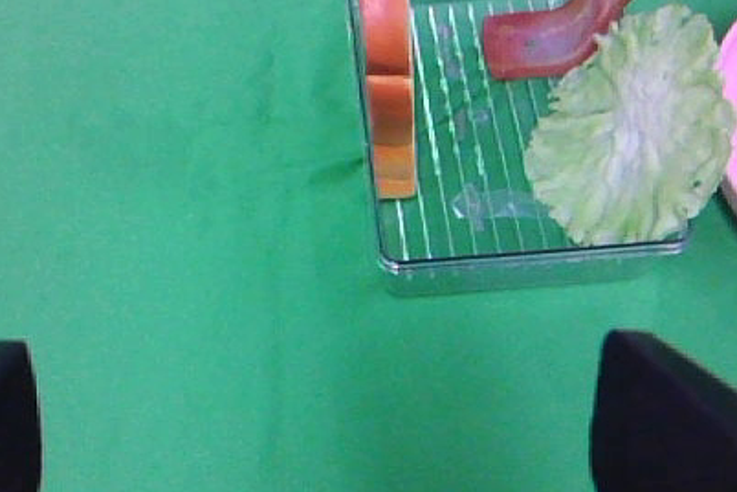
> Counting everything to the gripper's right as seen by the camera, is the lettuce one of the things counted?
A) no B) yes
B
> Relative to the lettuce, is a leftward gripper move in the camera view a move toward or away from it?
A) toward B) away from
B
